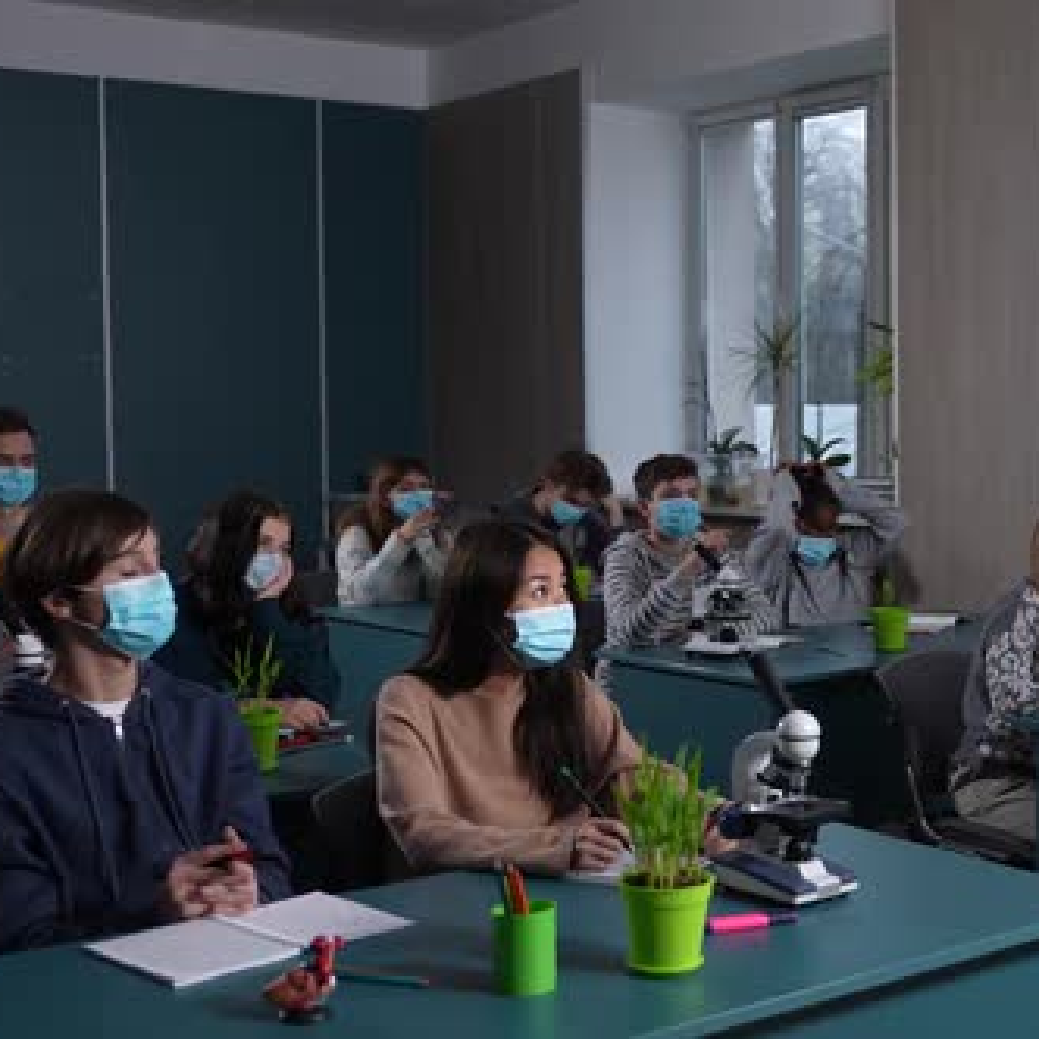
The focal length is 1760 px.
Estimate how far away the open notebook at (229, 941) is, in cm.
194.8
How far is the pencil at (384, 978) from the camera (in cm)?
180.1
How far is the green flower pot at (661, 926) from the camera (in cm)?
181.6
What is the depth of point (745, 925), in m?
1.987
